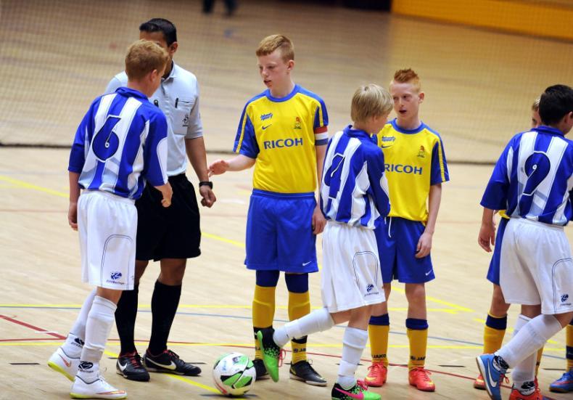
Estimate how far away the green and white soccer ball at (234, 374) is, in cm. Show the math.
Endpoints: (212, 373), (256, 374)
Real size ≈ 24.1 cm
Size in the image = √((256 - 212)² + (374 - 373)²) = 44 px
Focal length ≈ 1990 px
Depth = focal length × real size / size in the image = 1990 × 24.1 / 44 = 1090.0 cm
